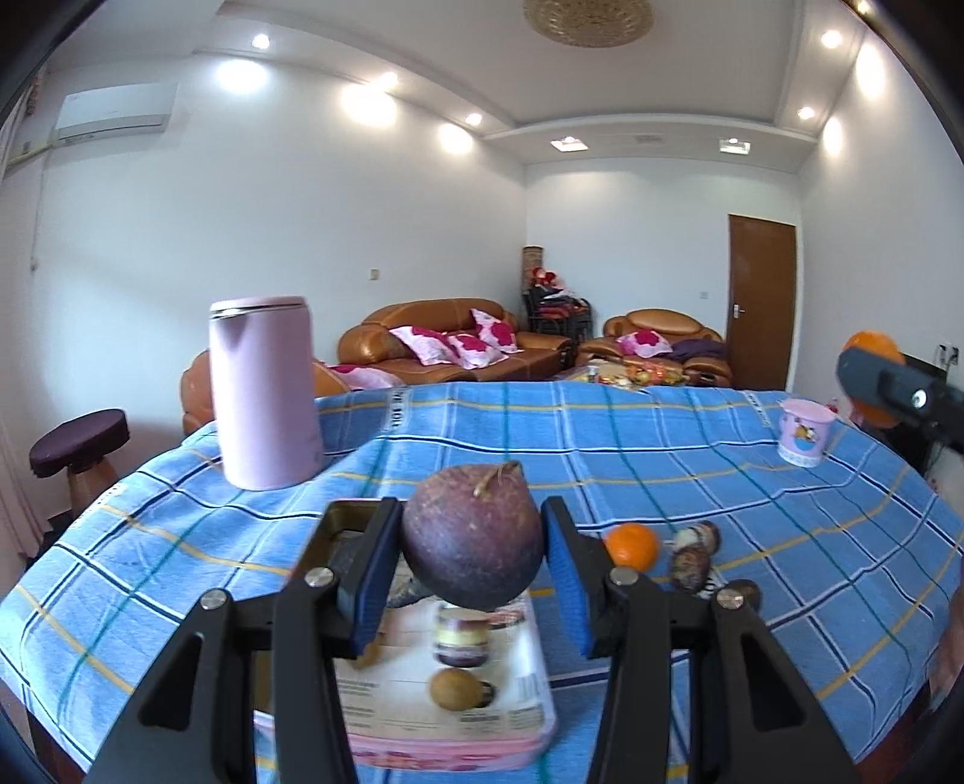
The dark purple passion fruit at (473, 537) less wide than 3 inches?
Yes.
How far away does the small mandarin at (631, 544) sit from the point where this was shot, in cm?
Around 25.0 centimetres.
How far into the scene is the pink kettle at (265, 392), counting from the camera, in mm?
Around 349 millimetres.
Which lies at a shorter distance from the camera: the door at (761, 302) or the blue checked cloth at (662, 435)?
The blue checked cloth.
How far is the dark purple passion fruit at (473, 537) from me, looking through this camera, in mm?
Around 93 millimetres.
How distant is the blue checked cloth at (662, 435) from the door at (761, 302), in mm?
Around 4157 millimetres.
